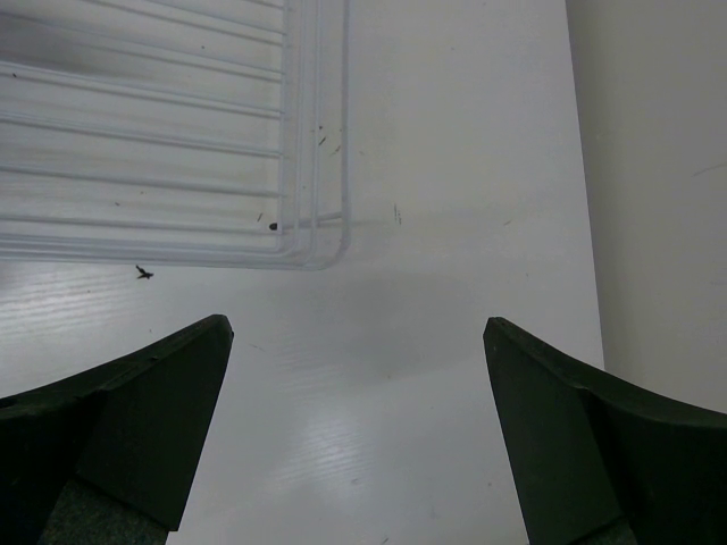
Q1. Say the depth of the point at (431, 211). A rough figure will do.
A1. ~40 centimeters

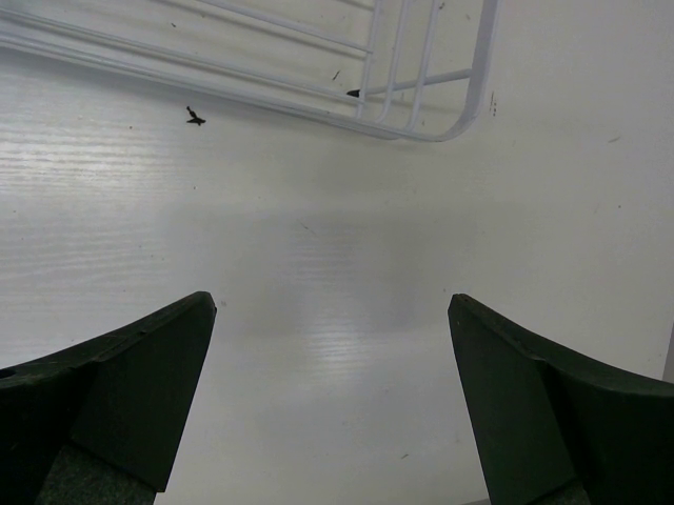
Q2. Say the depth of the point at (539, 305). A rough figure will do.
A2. ~34 centimeters

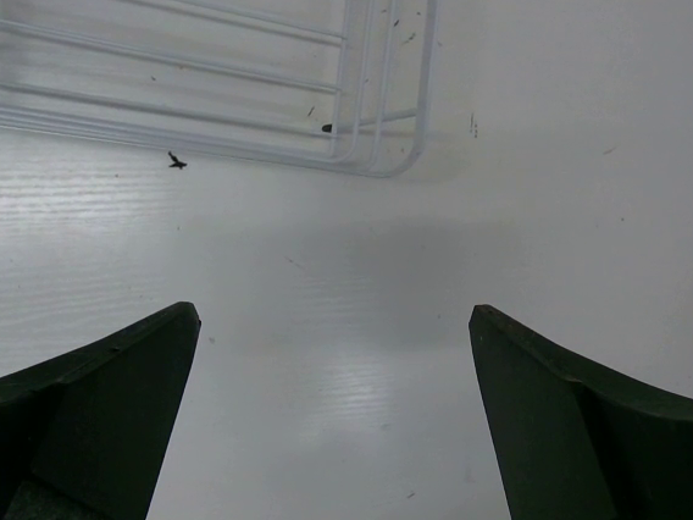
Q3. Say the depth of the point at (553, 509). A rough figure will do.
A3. ~9 centimeters

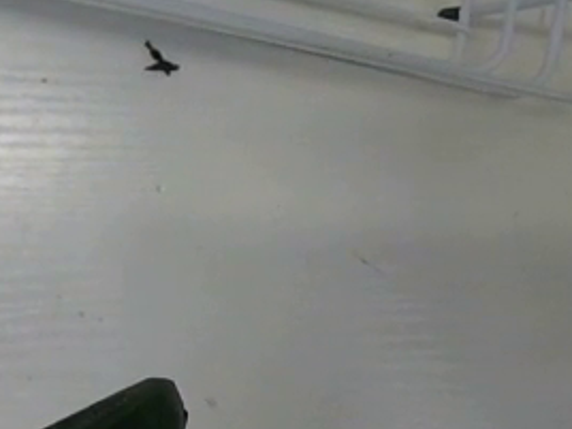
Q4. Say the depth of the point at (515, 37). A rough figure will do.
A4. ~29 centimeters

